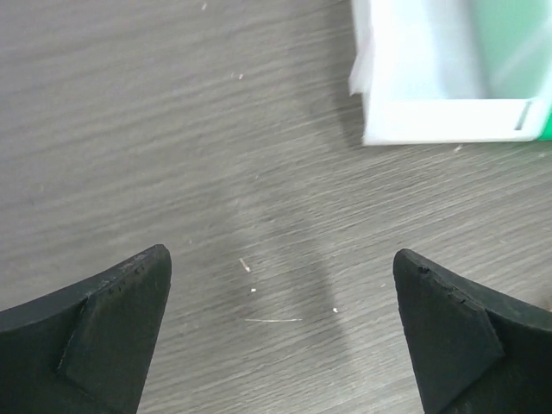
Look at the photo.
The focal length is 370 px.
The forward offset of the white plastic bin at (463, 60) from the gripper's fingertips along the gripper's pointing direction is 7.7 in.
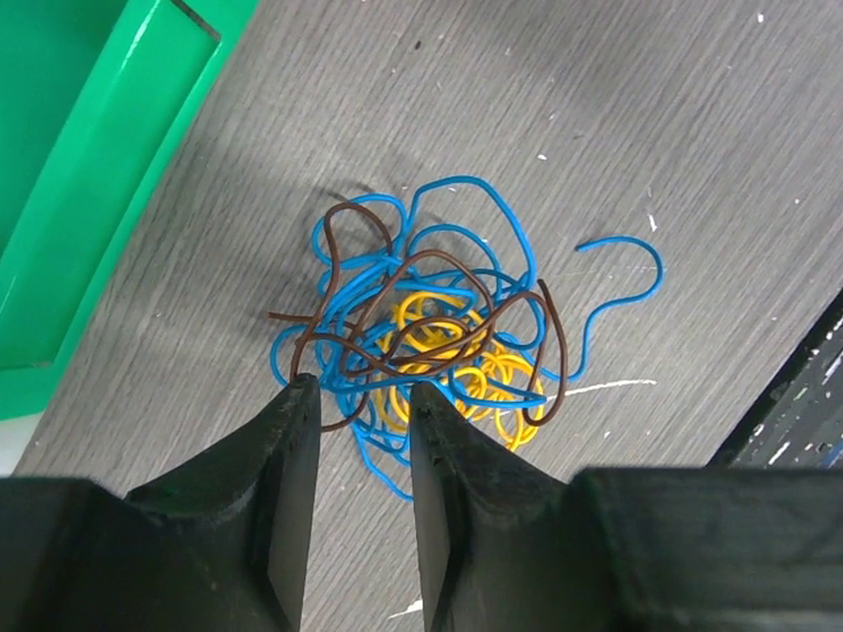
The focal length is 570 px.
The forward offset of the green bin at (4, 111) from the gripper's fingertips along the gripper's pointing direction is 2.1 in.
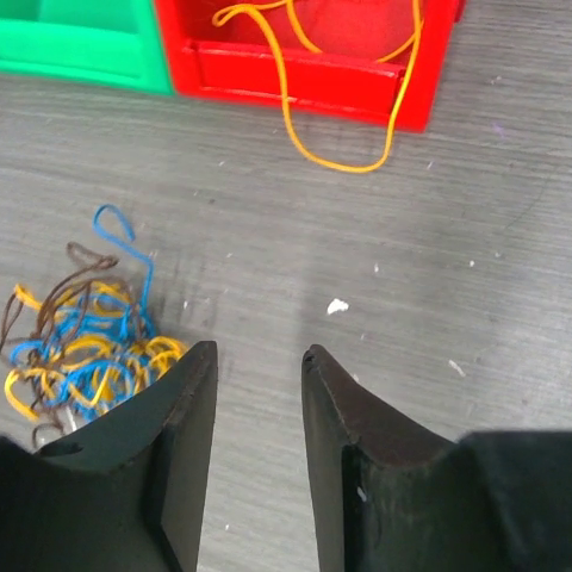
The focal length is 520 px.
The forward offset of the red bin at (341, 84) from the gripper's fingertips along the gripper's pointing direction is 4.9 in.
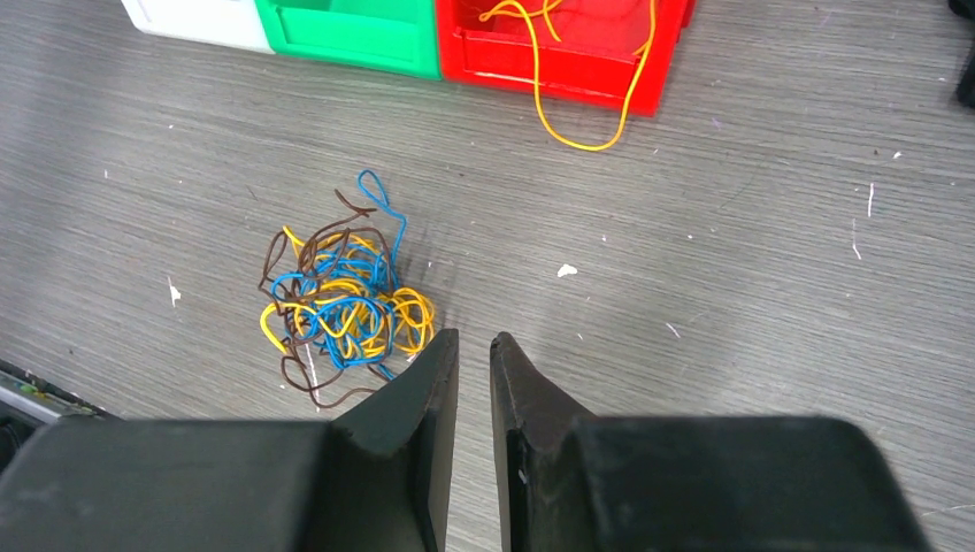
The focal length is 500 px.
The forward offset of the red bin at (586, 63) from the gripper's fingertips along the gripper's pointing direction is 6.2 in.
